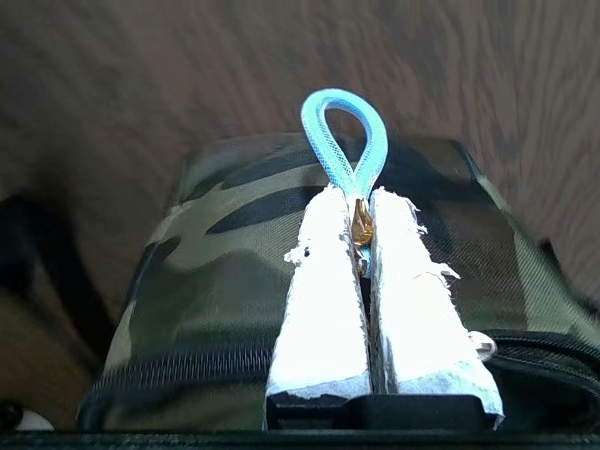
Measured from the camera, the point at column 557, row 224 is thirty-two centimetres away.
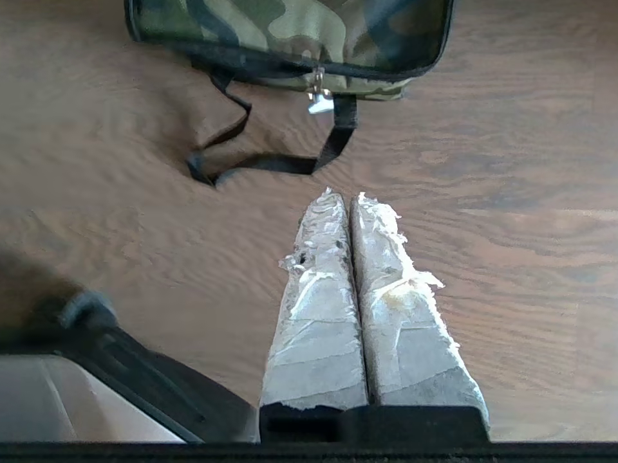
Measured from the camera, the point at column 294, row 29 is thirty-nine centimetres away.
